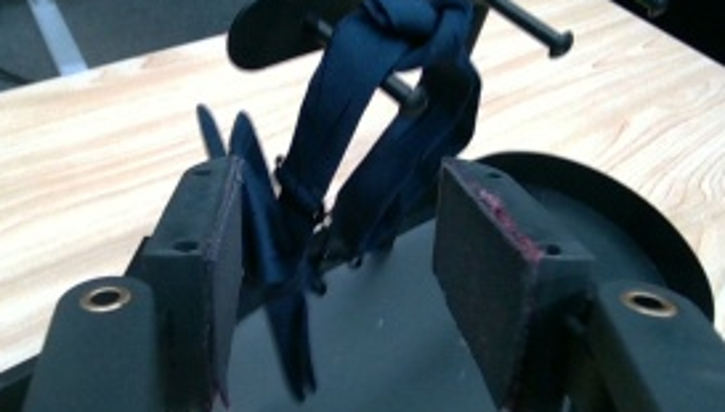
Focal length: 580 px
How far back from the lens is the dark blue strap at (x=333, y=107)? Approximately 6 inches.
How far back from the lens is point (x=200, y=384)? Approximately 3 inches.
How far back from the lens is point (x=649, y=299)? Approximately 3 inches.
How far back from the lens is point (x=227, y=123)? Approximately 16 inches.
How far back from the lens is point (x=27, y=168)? Approximately 13 inches.
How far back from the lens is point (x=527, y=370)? Approximately 3 inches.
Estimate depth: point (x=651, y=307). Approximately 3 inches.
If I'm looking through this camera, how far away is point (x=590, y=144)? Approximately 18 inches.
